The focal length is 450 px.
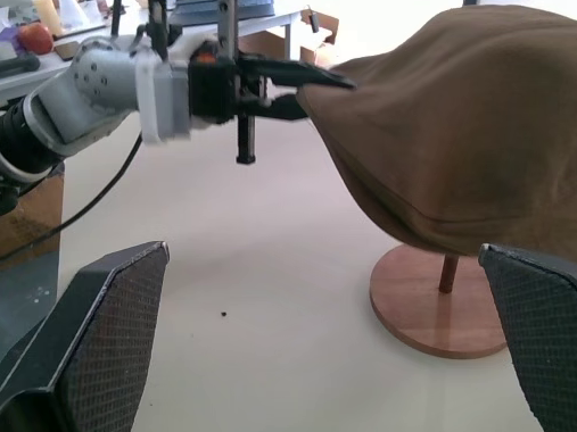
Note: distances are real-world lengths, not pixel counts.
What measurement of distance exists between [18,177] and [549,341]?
16.72 inches

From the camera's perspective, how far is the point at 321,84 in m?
0.32

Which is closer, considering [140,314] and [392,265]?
[140,314]

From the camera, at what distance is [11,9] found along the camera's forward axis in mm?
1258

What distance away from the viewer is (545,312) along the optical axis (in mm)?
82

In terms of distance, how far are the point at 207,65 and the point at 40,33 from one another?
111.2cm

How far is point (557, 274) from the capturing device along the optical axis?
0.08 m

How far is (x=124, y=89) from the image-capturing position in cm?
33.3

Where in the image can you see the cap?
(483, 122)

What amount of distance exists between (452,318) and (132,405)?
0.37 m

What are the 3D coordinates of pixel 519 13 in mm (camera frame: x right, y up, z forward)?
(142, 126, 286)

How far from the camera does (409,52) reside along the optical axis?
29.6 centimetres

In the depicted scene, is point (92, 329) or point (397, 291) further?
point (397, 291)

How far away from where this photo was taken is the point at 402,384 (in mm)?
361

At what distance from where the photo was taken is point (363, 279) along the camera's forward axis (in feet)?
1.48

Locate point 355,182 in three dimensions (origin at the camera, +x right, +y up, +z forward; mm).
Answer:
(42, 21, 288)

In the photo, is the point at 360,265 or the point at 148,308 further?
the point at 360,265
